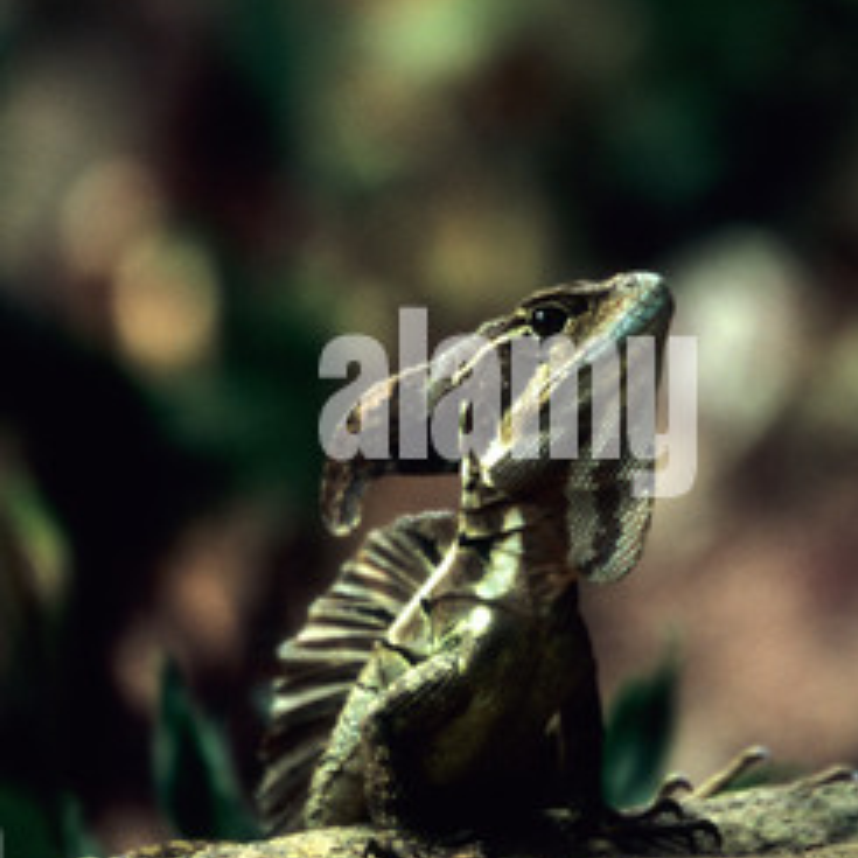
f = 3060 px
Which one is deeper in the image, the spot at column 618, row 506 or the spot at column 271, row 432?
1) the spot at column 618, row 506
2) the spot at column 271, row 432
=> 1
Determine whether the basilisk lizard is located at a distance greater than 590 millimetres from the camera.
1) Yes
2) No
=> 1
What depth would a depth sensor at the camera report for the spot at column 485, row 358?
1) 405 millimetres
2) 185 millimetres
3) 886 millimetres
=> 3
In this image, is the spot at column 379, row 457 over 1200 millimetres away from the camera?
1) Yes
2) No
=> 2
how far is the spot at column 271, row 432 from the basilisk lizard at column 478, row 604 in real life
1) 146 millimetres
2) 396 millimetres
3) 240 millimetres
4) 653 millimetres
=> 3
